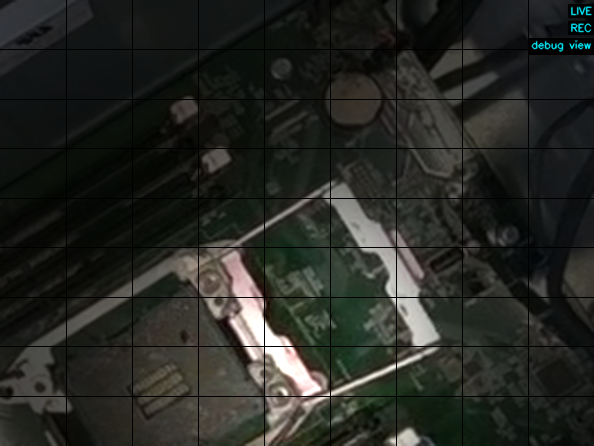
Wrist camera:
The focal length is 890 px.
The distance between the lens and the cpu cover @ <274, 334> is 310 mm.
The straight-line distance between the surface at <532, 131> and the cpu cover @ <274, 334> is 128 mm.
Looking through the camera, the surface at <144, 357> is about 309 mm away.
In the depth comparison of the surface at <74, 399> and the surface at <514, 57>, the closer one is the surface at <74, 399>.
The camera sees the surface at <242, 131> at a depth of 324 mm.
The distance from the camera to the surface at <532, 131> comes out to 352 mm.
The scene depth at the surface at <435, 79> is 347 mm.
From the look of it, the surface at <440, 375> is 325 mm from the camera.
